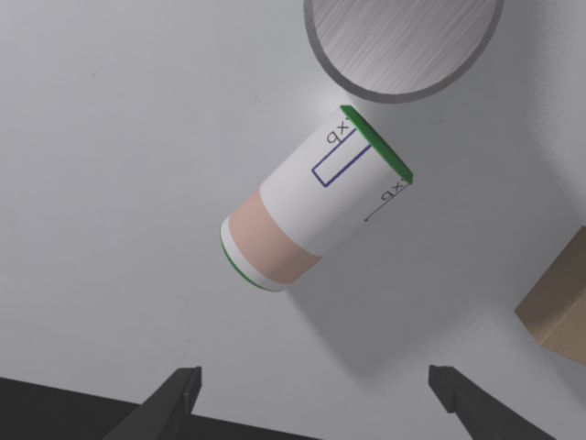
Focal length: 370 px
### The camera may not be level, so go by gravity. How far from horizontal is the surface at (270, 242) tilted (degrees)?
8

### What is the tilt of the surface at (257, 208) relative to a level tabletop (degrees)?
49

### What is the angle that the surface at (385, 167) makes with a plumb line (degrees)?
78

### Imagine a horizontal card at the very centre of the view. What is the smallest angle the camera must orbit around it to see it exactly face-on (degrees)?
22

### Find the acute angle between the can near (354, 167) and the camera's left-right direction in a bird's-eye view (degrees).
45

